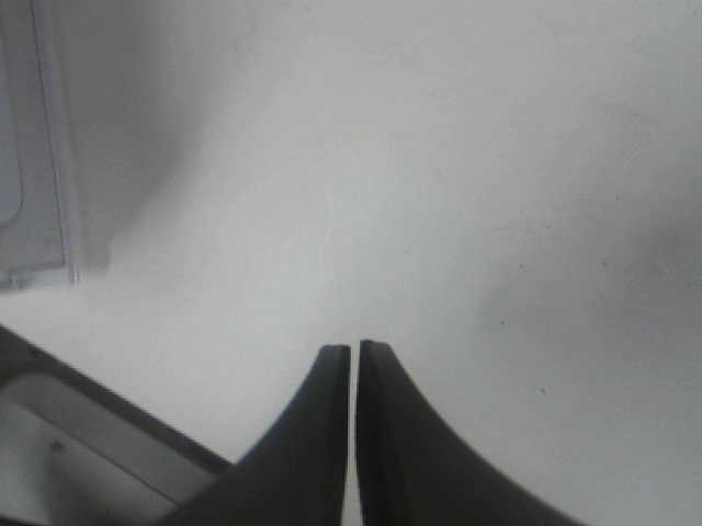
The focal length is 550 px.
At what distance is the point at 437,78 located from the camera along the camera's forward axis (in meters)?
0.237

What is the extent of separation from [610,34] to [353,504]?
0.762 ft

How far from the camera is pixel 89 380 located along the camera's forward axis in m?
0.293

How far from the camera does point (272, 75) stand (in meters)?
0.256

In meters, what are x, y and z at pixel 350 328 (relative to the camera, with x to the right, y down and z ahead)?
(0.000, 0.040, 0.252)

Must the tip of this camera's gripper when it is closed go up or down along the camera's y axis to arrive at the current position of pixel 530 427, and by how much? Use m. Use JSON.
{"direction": "down", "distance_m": 0.048}

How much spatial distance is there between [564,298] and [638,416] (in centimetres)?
5.5

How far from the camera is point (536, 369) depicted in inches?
9.16

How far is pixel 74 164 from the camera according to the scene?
288 mm

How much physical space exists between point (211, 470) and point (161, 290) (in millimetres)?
93

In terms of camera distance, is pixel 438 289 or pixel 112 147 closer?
pixel 438 289

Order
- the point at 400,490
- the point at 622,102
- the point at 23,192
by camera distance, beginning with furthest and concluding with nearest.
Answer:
the point at 23,192
the point at 622,102
the point at 400,490

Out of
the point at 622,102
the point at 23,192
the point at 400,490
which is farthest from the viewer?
the point at 23,192

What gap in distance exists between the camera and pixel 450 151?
0.237 m

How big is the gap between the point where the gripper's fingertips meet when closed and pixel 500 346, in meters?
0.133

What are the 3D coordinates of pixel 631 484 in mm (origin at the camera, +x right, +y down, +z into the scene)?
(114, 99, 226)

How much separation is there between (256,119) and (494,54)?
111 mm

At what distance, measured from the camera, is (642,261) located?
0.220 metres

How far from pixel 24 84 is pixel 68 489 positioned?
0.704 feet

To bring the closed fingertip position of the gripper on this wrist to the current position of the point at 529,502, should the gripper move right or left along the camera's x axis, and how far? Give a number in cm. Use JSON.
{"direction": "right", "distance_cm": 2.0}

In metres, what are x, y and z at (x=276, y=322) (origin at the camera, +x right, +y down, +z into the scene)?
(-0.035, 0.039, 0.262)

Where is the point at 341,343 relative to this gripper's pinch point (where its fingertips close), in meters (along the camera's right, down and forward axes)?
(-0.005, 0.016, 0.134)

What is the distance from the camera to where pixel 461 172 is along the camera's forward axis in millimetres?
236

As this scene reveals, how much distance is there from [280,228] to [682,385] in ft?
0.594

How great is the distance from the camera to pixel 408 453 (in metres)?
0.076

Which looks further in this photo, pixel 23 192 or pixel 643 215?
pixel 23 192

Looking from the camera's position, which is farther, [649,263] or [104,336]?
[104,336]
